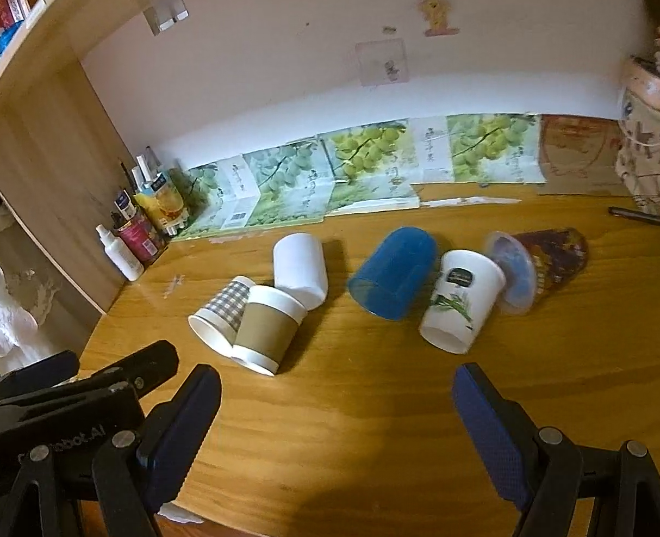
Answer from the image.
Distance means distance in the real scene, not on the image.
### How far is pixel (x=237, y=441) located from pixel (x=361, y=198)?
40.1 centimeters.

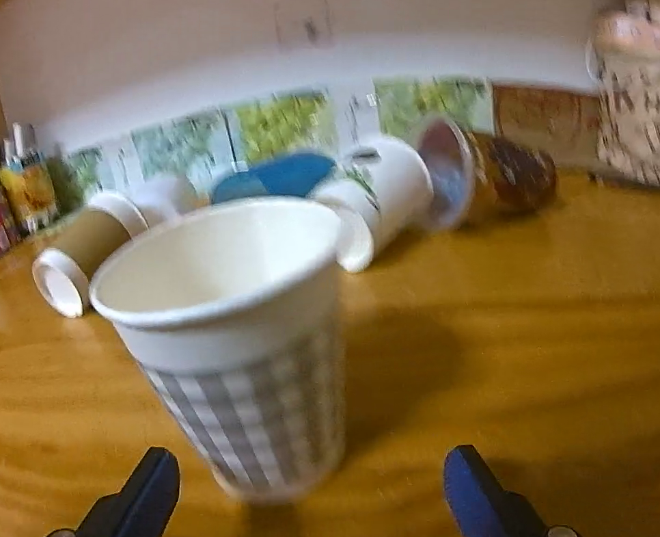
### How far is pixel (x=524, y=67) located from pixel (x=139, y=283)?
55.0 centimeters.

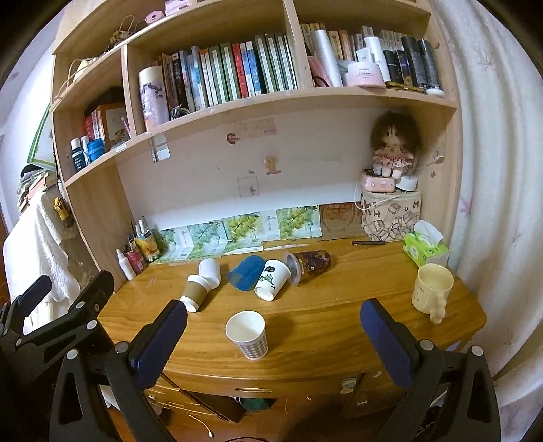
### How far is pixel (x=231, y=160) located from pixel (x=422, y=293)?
66.9 centimeters.

